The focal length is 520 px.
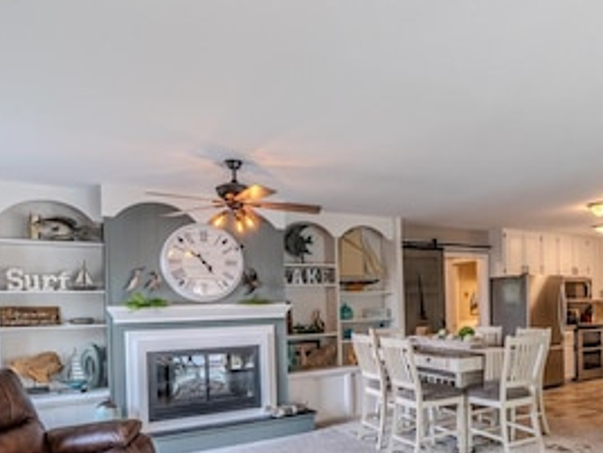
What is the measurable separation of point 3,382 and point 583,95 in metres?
3.65

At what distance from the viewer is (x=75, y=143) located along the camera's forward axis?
385 cm

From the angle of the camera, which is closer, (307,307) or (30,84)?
(30,84)

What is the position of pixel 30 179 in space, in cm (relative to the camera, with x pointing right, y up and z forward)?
(-212, 31, 504)

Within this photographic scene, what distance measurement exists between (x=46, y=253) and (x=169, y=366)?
60.6 inches

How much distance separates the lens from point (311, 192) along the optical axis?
508 centimetres

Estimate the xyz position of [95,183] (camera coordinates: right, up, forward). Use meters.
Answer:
(-1.66, 0.29, 5.13)

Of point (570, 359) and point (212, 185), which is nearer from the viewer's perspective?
point (212, 185)

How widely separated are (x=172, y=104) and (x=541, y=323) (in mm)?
5532

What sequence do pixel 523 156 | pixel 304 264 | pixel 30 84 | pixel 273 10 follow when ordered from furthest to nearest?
pixel 304 264 → pixel 523 156 → pixel 30 84 → pixel 273 10

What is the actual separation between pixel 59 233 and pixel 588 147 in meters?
4.53

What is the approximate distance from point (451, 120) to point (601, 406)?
4.31 meters

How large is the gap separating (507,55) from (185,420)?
4.21 metres

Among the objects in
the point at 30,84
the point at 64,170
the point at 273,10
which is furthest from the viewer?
the point at 64,170

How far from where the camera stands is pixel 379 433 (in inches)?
177

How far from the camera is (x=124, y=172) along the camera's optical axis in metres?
4.62

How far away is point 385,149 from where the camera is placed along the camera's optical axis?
360cm

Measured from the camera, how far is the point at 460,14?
1906 millimetres

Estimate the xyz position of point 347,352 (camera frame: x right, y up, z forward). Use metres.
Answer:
(0.62, -1.55, 6.07)

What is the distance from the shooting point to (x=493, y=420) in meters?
4.73

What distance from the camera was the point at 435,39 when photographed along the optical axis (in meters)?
2.10

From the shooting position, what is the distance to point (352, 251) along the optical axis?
21.4 ft

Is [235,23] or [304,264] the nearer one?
[235,23]
